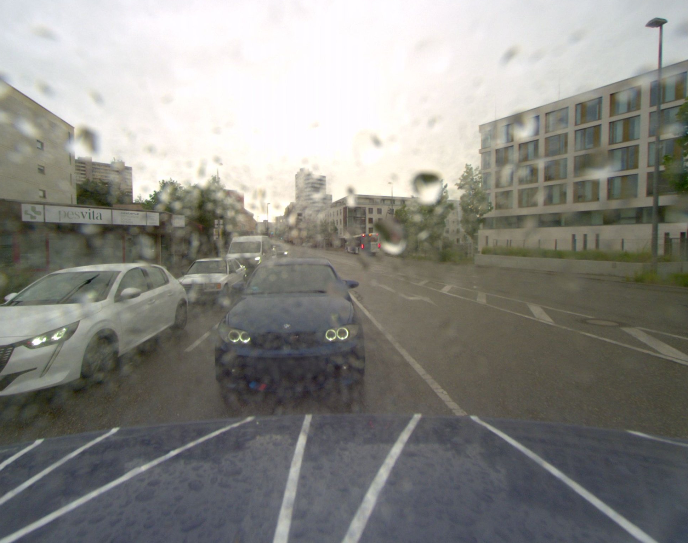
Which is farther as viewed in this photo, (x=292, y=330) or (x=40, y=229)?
(x=40, y=229)

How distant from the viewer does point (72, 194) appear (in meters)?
37.9

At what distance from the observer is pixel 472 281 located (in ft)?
49.8

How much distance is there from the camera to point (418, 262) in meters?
29.2

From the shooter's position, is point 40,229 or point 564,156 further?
point 564,156

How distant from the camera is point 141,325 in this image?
4.71 m

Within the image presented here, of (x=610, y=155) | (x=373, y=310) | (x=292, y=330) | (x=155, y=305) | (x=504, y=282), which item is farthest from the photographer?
(x=610, y=155)

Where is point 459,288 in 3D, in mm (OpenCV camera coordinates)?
(4246, 612, 12796)

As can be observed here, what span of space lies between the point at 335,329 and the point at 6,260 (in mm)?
19467

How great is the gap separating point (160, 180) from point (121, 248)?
28.8 metres

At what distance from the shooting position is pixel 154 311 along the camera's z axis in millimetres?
5151

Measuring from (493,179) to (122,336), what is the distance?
5615cm

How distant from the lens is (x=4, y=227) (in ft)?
44.4

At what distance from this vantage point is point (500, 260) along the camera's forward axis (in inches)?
847

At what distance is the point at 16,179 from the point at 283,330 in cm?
4137

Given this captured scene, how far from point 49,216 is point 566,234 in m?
53.2

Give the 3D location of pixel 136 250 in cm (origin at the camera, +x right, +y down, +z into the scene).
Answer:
(-1411, -137, 2032)

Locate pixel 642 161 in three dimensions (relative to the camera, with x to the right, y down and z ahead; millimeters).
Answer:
(32856, -12340, 39208)

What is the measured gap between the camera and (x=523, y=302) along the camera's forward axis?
9781mm

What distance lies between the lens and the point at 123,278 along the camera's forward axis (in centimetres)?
474

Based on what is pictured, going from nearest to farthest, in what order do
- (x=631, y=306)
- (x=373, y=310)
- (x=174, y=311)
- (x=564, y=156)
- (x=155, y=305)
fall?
(x=155, y=305) → (x=174, y=311) → (x=373, y=310) → (x=631, y=306) → (x=564, y=156)

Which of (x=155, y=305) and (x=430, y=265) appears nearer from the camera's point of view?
(x=155, y=305)

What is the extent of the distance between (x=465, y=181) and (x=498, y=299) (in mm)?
16472
